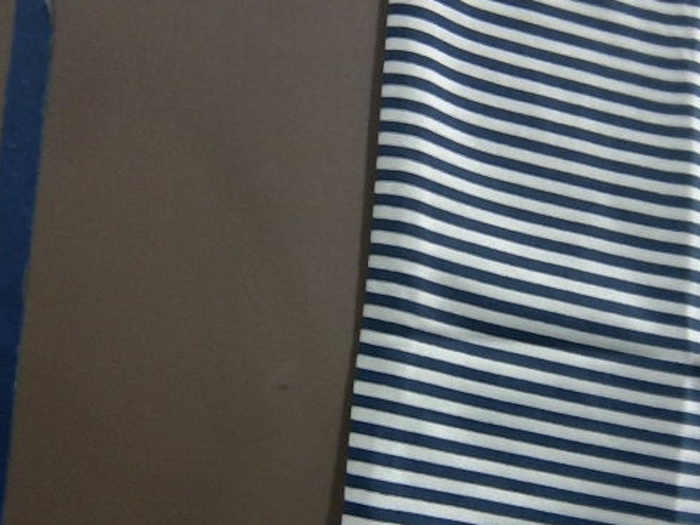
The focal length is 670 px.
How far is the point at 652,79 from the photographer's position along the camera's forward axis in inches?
7.58

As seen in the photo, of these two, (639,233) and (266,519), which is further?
(639,233)

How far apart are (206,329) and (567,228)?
9.9cm

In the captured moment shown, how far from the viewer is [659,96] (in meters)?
0.192

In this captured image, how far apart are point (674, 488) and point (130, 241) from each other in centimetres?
15.4

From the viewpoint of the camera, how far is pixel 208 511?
0.526ft

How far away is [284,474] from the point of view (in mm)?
163

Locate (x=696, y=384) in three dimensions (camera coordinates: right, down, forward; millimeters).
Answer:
(92, 33, 179)

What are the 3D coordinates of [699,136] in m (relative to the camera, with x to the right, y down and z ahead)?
(0.098, -0.035, 0.191)

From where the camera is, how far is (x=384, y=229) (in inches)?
6.86

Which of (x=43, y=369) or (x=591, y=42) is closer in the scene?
(x=43, y=369)

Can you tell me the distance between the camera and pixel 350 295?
0.562 ft

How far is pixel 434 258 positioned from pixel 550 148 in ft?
0.150

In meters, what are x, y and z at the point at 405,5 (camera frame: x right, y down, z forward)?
(0.015, -0.070, 0.184)

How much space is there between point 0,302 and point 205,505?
71 mm

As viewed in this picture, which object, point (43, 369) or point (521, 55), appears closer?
point (43, 369)

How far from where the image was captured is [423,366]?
0.171 m

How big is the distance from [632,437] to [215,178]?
12.8 centimetres

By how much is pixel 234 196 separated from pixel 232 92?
2.8 centimetres

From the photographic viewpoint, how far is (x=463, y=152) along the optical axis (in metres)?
0.181

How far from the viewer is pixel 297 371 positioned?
6.59 inches
